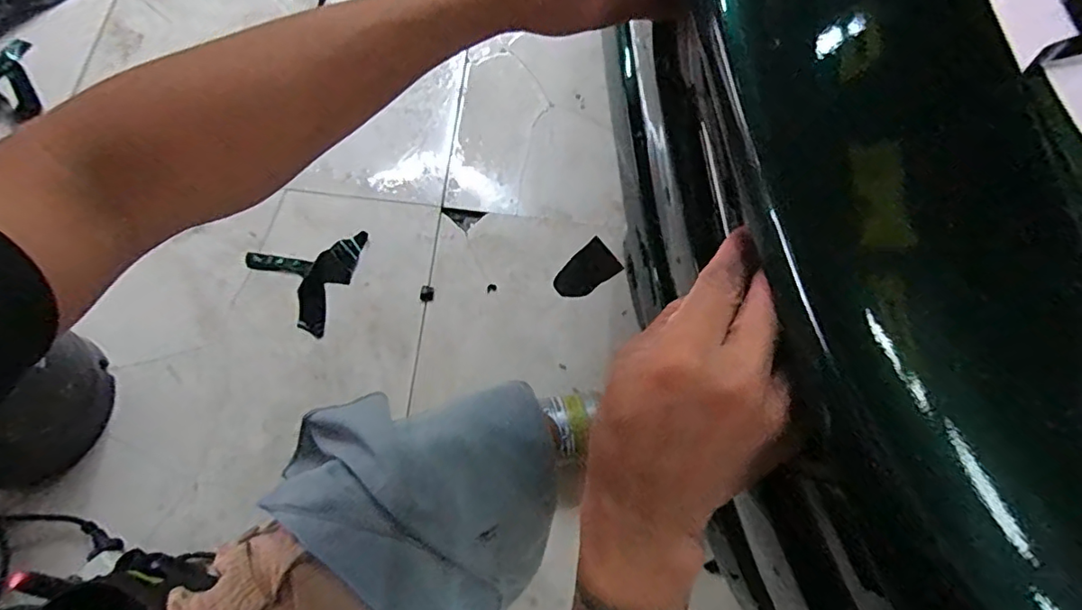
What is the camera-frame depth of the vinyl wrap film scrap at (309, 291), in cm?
81.0
